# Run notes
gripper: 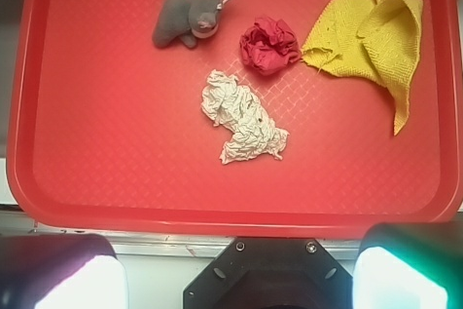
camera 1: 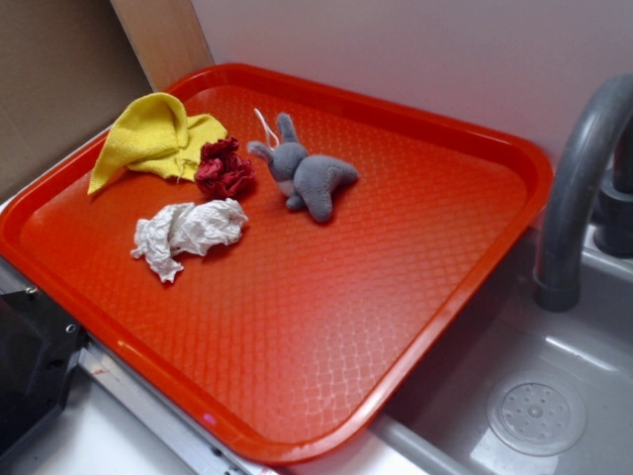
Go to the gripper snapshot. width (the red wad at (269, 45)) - 5.0 cm.
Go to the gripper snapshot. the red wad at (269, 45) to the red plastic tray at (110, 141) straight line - 16.8 cm.
